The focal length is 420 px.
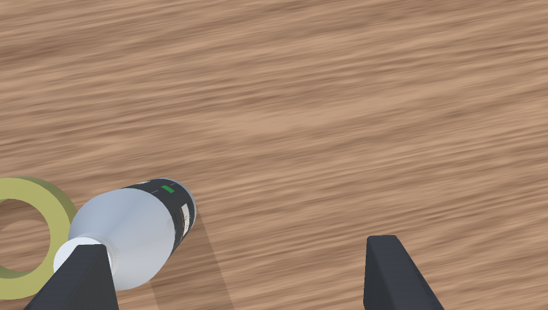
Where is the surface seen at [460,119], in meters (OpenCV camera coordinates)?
(0.197, -0.038, 0.450)

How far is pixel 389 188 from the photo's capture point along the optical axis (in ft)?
1.463

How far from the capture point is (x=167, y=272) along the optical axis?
17.07 inches

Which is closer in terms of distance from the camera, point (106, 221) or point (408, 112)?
point (106, 221)

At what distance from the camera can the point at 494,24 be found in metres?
0.451

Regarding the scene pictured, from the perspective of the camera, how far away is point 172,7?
43.2 cm

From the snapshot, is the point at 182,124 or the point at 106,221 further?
the point at 182,124

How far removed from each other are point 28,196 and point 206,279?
188 mm

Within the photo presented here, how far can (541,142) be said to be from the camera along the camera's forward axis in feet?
1.492

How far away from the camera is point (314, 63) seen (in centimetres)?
44.0

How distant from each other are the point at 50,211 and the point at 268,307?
23.5 cm

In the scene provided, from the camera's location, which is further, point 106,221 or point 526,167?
point 526,167

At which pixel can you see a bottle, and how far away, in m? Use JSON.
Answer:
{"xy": [134, 228], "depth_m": 0.264}

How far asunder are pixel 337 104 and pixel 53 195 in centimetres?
29.3

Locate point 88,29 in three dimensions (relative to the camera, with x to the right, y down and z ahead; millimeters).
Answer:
(-187, -127, 428)

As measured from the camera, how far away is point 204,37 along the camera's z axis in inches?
17.09

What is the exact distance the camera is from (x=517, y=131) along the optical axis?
0.453m

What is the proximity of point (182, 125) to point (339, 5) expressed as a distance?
205 mm
